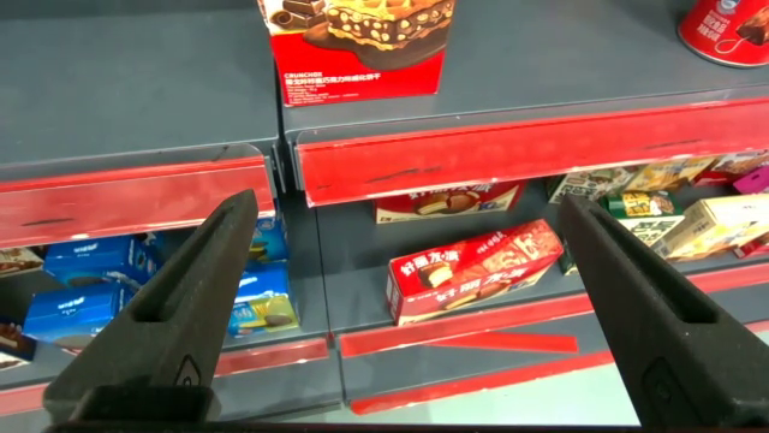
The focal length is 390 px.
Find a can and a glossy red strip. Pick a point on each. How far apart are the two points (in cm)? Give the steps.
Can: at (725, 25), depth: about 24.3 cm
Glossy red strip: at (428, 160), depth: about 23.1 cm
Offset in the image plane: about 20.9 cm
Depth offset = 24.3 - 23.1 = 1.2 cm
Distance = sqrt(offset in the image plane^2 + depth offset^2) = sqrt(20.9^2 + 1.2^2) = 20.9 cm
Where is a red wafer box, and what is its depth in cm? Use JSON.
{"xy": [463, 272], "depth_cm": 48.0}
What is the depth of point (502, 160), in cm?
23.9
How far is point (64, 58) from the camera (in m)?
0.253
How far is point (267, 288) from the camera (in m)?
0.435
